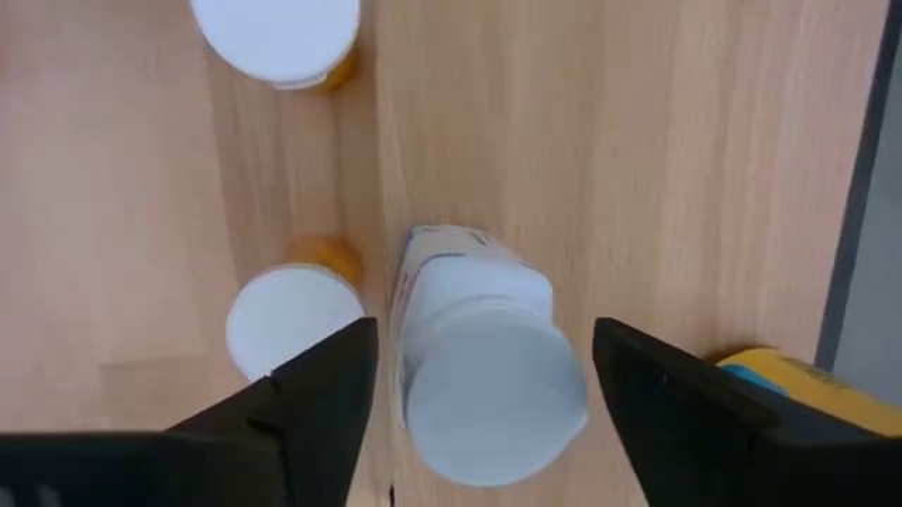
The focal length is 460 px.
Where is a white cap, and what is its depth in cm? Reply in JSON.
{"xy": [296, 304], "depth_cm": 14.6}
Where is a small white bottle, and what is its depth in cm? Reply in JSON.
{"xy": [489, 372], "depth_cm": 9.3}
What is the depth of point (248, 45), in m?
0.127
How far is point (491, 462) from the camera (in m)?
0.098
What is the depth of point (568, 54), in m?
0.161
